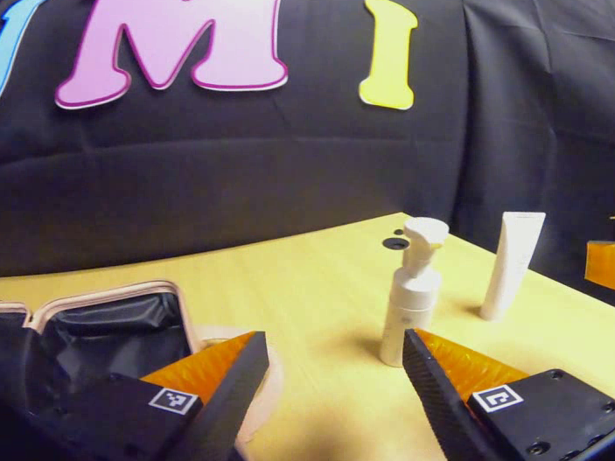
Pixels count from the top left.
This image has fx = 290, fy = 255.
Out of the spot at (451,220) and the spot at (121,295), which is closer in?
the spot at (121,295)

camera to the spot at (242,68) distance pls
36.8 cm

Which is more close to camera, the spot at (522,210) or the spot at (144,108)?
the spot at (144,108)

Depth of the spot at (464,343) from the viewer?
29.4 cm

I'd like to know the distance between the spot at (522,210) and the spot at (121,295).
92.8 cm

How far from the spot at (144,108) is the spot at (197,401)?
42.7 cm

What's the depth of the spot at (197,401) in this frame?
7.0 cm

